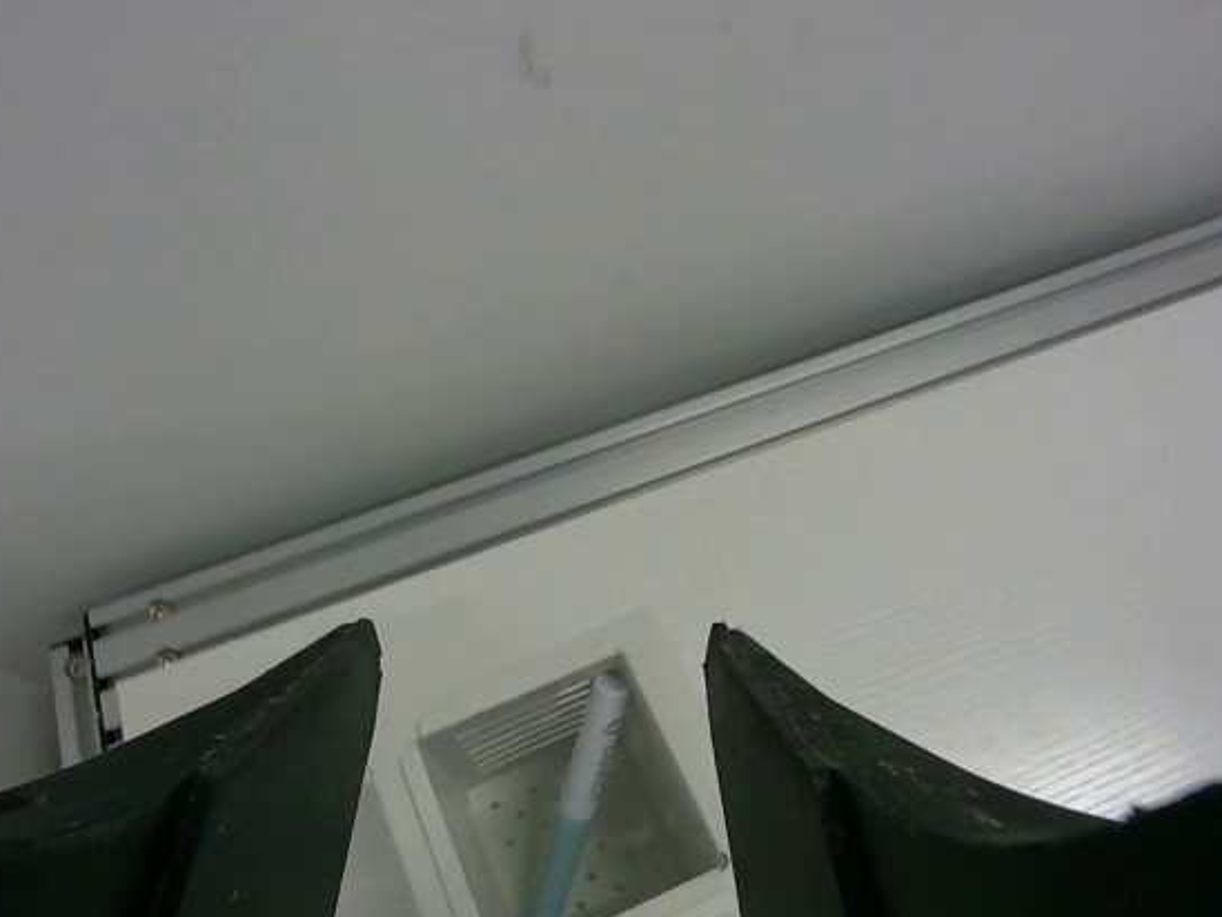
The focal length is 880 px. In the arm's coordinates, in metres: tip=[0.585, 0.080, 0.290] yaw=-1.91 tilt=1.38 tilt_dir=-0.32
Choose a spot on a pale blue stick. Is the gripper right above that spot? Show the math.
Pale blue stick: at (577, 813)
Going straight down, the gripper lands at: (617, 863)
Error right in the image: about -0.012 m
Error up in the image: about 0.009 m
Image right, in the arm's axes = (cos(yaw), sin(yaw)) = (cos(-1.91), sin(-1.91)) = (-0.333, -0.943)
Image up, in the arm's axes = (-sin(yaw), cos(yaw)) = (0.943, -0.333)
Move = error right * image right + error up * image up = -0.012 * (-0.333, -0.943) + 0.009 * (0.943, -0.333) = (0.012, 0.008) m
New position = tip + move = (0.585, 0.080) + (0.012, 0.008) = (0.597, 0.088) m
Distance to move = sqrt(0.012^2 + 0.008^2) = 0.014 m
Lined up (within 0.02 m)? 0.014 < 0.02, so yes
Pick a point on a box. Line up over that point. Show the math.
Box: at (406, 789)
Going straight down, the gripper lands at: (617, 863)
Error right in the image: about -0.061 m
Error up in the image: about 0.008 m
Image right, in the arm's axes = (cos(yaw), sin(yaw)) = (cos(-1.91), sin(-1.91)) = (-0.333, -0.943)
Image up, in the arm's axes = (-sin(yaw), cos(yaw)) = (0.943, -0.333)
Move = error right * image right + error up * image up = -0.061 * (-0.333, -0.943) + 0.008 * (0.943, -0.333) = (0.028, 0.055) m
New position = tip + move = (0.585, 0.080) + (0.028, 0.055) = (0.613, 0.135) m
Distance to move = sqrt(0.028^2 + 0.055^2) = 0.062 m
Lined up before the move (within 0.02 m)? 0.062 >= 0.02, so no
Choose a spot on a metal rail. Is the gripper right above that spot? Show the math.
Metal rail: at (751, 401)
Going straight down, the gripper lands at: (617, 863)
Error right in the image: about 0.083 m
Error up in the image: about 0.256 m
Image right, in the arm's axes = (cos(yaw), sin(yaw)) = (cos(-1.91), sin(-1.91)) = (-0.333, -0.943)
Image up, in the arm's axes = (-sin(yaw), cos(yaw)) = (0.943, -0.333)
Move = error right * image right + error up * image up = 0.083 * (-0.333, -0.943) + 0.256 * (0.943, -0.333) = (0.214, -0.164) m
New position = tip + move = (0.585, 0.080) + (0.214, -0.164) = (0.799, -0.084) m
Distance to move = sqrt(0.214^2 + (-0.164)^2) = 0.270 m
Lined up (within 0.02 m)? 0.270 >= 0.02, so no
